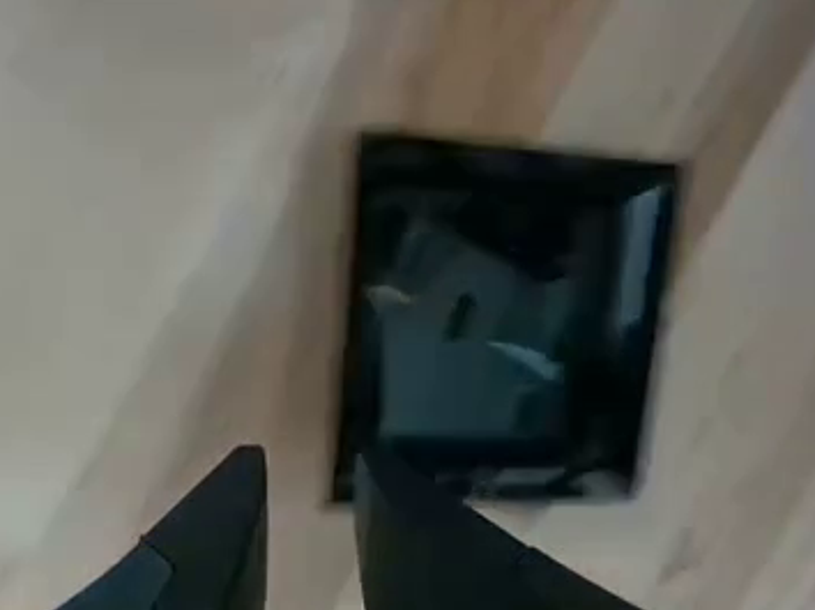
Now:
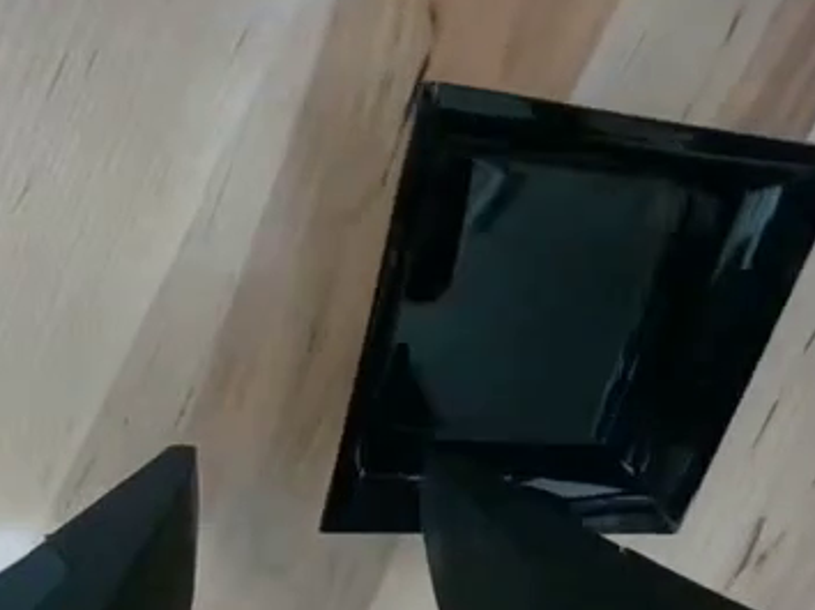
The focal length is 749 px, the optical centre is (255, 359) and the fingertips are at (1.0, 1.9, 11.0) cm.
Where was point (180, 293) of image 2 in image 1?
[196, 301]
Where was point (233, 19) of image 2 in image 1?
[246, 87]
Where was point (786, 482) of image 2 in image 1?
[710, 493]
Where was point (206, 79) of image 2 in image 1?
[223, 130]
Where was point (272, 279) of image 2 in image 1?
[274, 291]
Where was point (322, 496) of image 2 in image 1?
[329, 472]
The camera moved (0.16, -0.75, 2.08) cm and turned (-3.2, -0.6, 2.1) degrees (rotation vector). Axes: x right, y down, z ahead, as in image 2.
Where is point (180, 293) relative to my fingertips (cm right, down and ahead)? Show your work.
Match in image 1: (196, 301)
Lens distortion: small
Corrected for the turn = (196, 301) rotated by (3.2, 0.6, -2.1) degrees = (201, 261)
Parallax in y = 261 - 293 = -32 px
Pixels from centre = 261 - 359 = -98 px
Depth = (focal length * move down - pixels from centre * move ahead) / parallax = (749 * (-0.75) - (-98) * 2.08) / (-32) = (-561.75 - (-203.84)) / (-32) = -357.91 / (-32) = 11.2 cm
Right of the camera = (x - centre x) * depth / focal length = (180 - 255) * 11.2 / 749 = -1.1 cm
Down from the camera = (y - centre y) * depth / focal length = (293 - 359) * 11.2 / 749 = -1.0 cm
From the fingertips = (right, down, depth) - fingertips = (-1.1, -1.0, 11.2) - (1.0, 1.9, 11.0) = (-2.1, -2.9, 0.2) cm
Would closing now pinch that exact spot? no
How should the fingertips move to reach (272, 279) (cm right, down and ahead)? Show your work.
Match in image 1: (274, 291)
Lens distortion: small
Corrected for the turn = (274, 291) rotated by (3.2, 0.6, -2.1) degrees = (279, 248)
Parallax in y = 248 - 279 = -31 px
Pixels from centre = 248 - 359 = -111 px
Depth = (focal length * move down - pixels from centre * move ahead) / parallax = (749 * (-0.75) - (-111) * 2.08) / (-31) = (-561.75 - (-230.88)) / (-31) = -330.87 / (-31) = 10.7 cm
Right of the camera = (x - centre x) * depth / focal length = (272 - 255) * 10.7 / 749 = 0.2 cm
Down from the camera = (y - centre y) * depth / focal length = (279 - 359) * 10.7 / 749 = -1.1 cm
From the fingertips = (right, down, depth) - fingertips = (0.2, -1.1, 10.7) - (1.0, 1.9, 11.0) = (-0.8, -3.0, -0.3) cm
Would closing now pinch that exact spot? no
